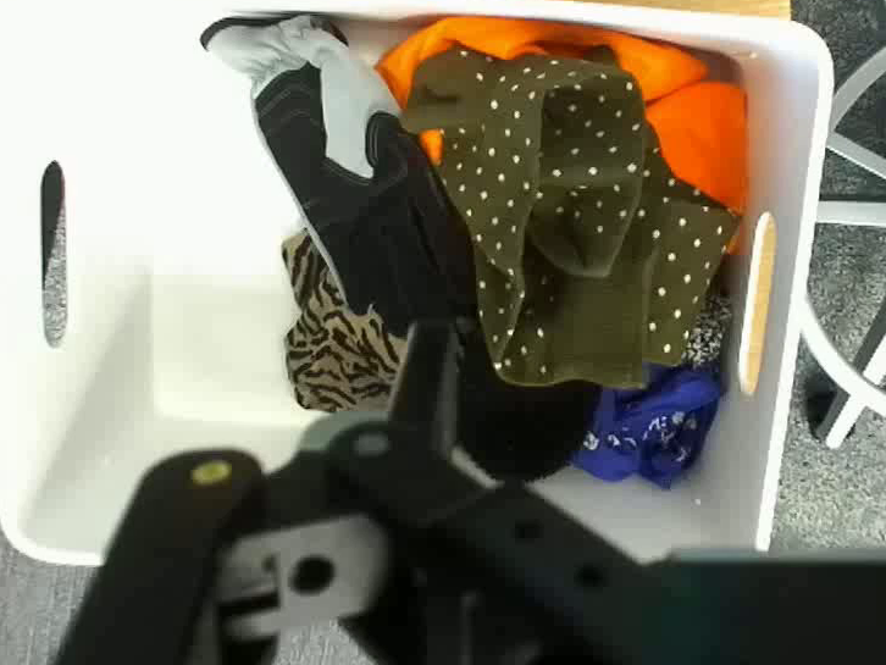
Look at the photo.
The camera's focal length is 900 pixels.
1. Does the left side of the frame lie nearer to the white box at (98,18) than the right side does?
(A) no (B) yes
(B) yes
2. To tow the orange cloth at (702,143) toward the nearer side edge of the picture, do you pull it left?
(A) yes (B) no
(B) no
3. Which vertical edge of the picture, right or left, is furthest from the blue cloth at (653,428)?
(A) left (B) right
(A) left
